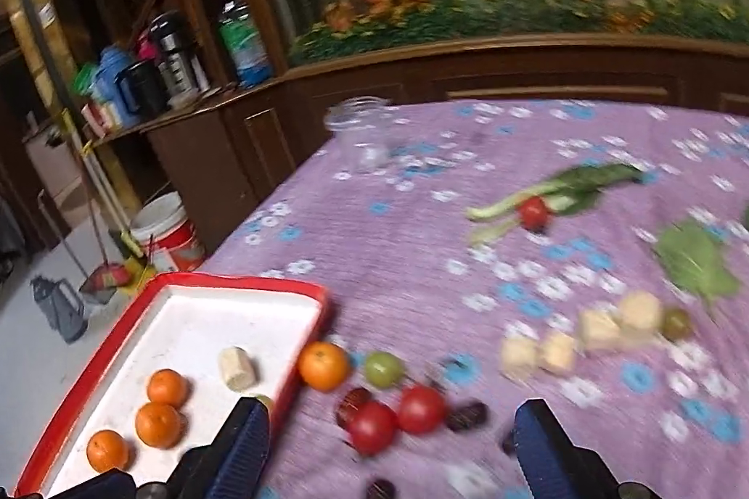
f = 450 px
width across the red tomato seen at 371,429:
3 cm
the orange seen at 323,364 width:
4 cm
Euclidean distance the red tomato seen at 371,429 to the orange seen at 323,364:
7 cm
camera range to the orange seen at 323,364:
31 cm
